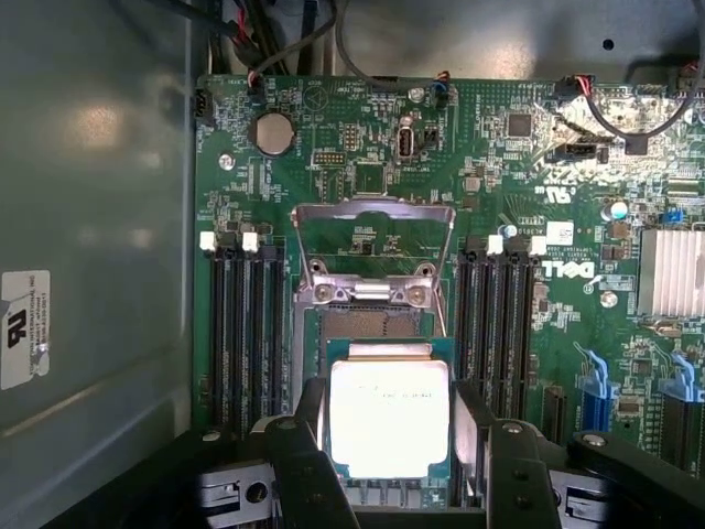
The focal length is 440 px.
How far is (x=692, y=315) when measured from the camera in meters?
0.21

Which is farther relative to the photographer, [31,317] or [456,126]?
[456,126]

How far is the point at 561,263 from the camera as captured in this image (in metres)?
0.22

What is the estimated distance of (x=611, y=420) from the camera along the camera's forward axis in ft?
0.72

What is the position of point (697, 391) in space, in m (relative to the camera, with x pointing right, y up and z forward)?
(0.163, -0.058, 0.202)

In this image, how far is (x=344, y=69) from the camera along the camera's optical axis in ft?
0.74

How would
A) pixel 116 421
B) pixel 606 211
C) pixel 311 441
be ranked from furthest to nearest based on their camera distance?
pixel 606 211 → pixel 116 421 → pixel 311 441

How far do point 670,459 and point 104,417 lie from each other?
0.858 ft

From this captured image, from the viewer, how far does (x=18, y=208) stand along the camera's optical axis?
112 mm

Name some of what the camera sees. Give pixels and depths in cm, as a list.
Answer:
- cpu cover [372,206]: 15.9 cm
- coin battery [272,133]: 21.2 cm

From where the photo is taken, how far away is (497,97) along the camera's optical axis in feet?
0.70

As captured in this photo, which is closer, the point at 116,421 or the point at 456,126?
the point at 116,421

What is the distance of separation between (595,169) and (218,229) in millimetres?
191

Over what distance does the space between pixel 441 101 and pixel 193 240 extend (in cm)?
14.1

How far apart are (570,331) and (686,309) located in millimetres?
53

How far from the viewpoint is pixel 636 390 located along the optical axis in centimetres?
21.9

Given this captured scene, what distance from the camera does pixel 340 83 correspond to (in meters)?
0.21

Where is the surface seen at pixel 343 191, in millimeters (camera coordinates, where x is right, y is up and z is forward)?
(-4, 39, 217)
